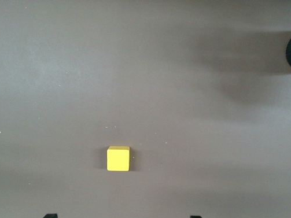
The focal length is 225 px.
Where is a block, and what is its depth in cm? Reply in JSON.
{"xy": [118, 158], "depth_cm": 50.8}
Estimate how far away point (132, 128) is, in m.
0.549
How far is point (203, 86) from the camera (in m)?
0.533
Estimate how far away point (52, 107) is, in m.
0.543
